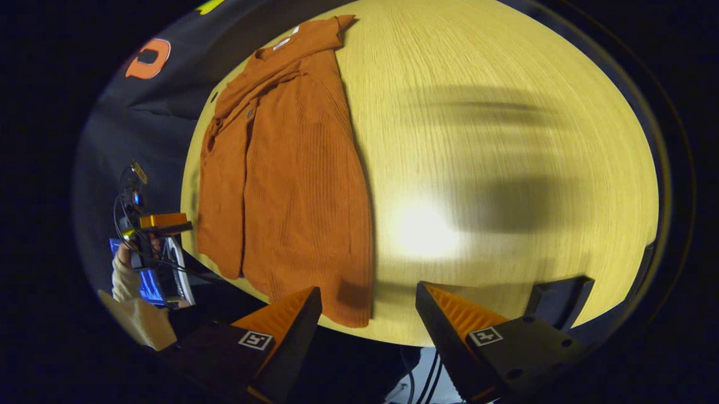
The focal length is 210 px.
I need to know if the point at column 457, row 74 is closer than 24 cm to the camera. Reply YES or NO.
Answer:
YES.
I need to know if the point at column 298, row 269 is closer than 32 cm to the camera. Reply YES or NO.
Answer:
YES.
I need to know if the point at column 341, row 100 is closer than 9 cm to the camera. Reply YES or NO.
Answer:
NO.
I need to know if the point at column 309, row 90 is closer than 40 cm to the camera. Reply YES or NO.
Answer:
YES.
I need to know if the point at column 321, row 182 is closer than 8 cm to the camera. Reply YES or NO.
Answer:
NO.
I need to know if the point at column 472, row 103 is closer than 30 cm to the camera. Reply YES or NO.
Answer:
YES.
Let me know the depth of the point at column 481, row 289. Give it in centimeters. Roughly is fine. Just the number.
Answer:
11
